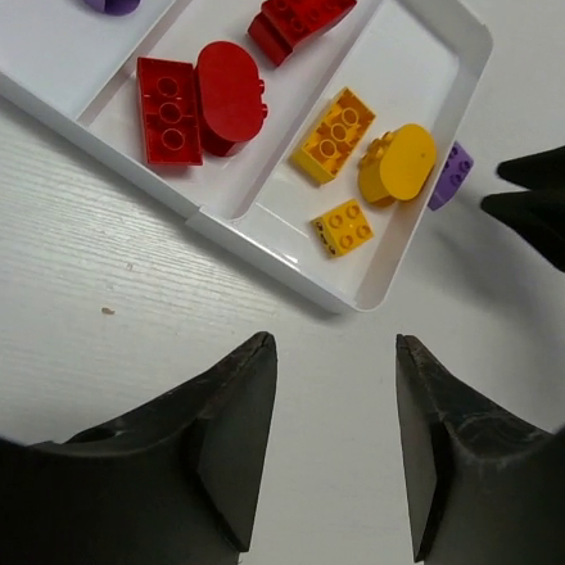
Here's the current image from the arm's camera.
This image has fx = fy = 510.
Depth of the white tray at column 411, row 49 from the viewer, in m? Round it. 0.43 metres, roughly.
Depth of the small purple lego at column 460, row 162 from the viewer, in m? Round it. 0.42 metres, roughly.
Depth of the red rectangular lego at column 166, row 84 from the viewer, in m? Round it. 0.30 metres, roughly.
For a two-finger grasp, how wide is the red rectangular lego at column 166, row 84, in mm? My estimate is 32 millimetres.
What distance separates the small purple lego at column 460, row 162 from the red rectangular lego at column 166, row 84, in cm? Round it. It's about 23 centimetres.
